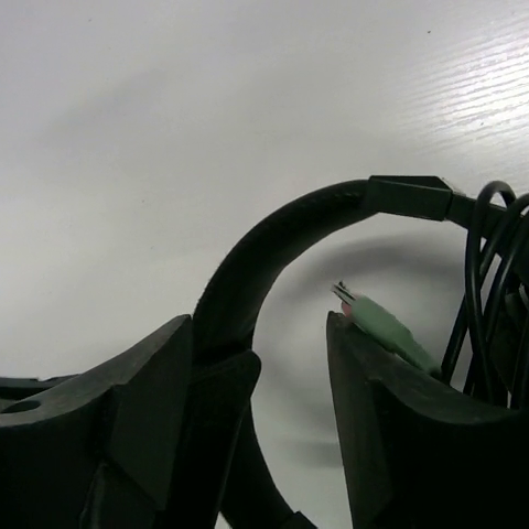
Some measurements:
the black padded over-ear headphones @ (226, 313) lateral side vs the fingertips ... left
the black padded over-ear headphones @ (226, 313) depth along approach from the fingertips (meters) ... 0.013
